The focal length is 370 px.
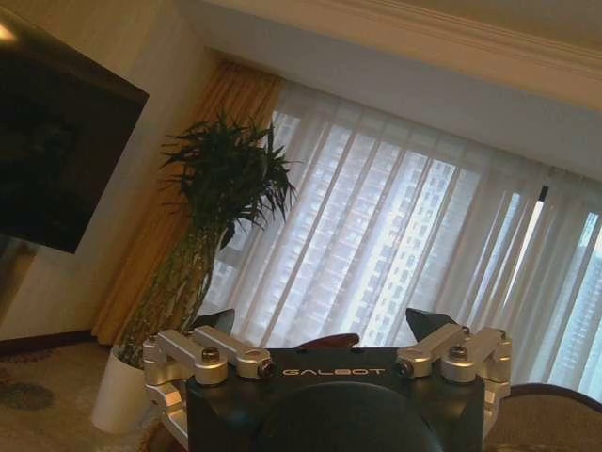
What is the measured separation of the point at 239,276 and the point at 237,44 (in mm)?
1521

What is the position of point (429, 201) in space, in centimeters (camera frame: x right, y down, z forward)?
(86.5, -18.6, 249.0)

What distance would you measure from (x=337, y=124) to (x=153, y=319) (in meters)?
1.77

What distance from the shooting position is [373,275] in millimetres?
2466

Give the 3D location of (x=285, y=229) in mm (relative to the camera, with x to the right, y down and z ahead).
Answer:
(-109, -3, 2618)

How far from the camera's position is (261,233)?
2647 millimetres

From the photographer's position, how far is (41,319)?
2147 millimetres

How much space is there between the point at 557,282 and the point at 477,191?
75.2 centimetres

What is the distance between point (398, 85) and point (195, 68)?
1370 millimetres

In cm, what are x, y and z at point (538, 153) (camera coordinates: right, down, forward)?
(136.2, -43.3, 210.3)

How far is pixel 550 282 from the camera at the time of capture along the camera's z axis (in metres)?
2.32

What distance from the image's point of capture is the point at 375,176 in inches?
101.19

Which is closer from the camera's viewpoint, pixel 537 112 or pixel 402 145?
pixel 537 112

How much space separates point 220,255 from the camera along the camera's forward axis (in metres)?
2.66

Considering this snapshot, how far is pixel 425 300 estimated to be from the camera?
2.40 meters

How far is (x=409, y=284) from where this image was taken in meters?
2.43

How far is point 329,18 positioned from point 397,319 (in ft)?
5.89

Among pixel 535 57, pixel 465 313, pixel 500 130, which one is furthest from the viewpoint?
pixel 465 313

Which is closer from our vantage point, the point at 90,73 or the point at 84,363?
the point at 90,73

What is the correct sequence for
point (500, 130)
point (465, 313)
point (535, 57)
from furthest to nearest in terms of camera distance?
point (465, 313) > point (500, 130) > point (535, 57)

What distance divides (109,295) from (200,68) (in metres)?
1.69

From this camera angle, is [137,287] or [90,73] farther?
[137,287]

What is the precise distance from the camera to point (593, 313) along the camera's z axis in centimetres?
225.6
